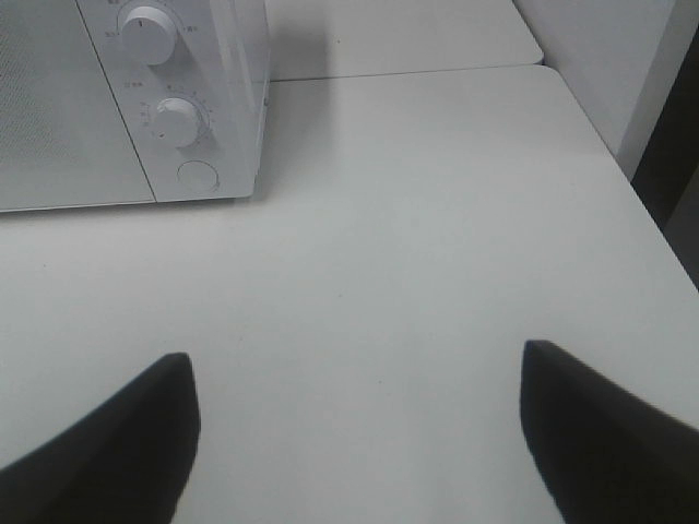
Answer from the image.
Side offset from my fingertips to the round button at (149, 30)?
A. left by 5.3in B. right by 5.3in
A. left by 5.3in
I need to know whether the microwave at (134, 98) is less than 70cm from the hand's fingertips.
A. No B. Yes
B. Yes
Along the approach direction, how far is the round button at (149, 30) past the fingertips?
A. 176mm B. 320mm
B. 320mm
